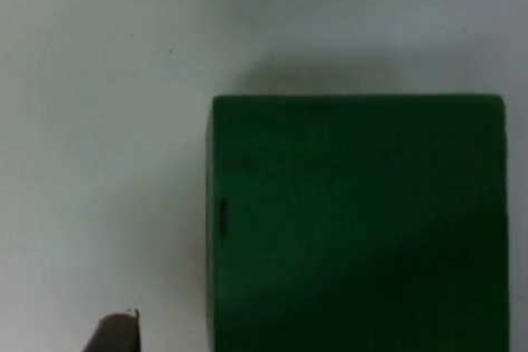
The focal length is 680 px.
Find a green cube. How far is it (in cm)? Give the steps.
Position in the image: (357, 215)
Endpoints: (207, 239), (507, 237)
Span in the image = √((507 - 207)² + (239 - 237)²) = 300 px
Physical span ≈ 5.0 cm
Distance from the camera = focal length × physical span / span in the image = 680 × 5.0 / 300 = 11.3 cm
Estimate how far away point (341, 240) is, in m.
0.117
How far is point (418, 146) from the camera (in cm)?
11.7
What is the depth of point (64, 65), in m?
0.165
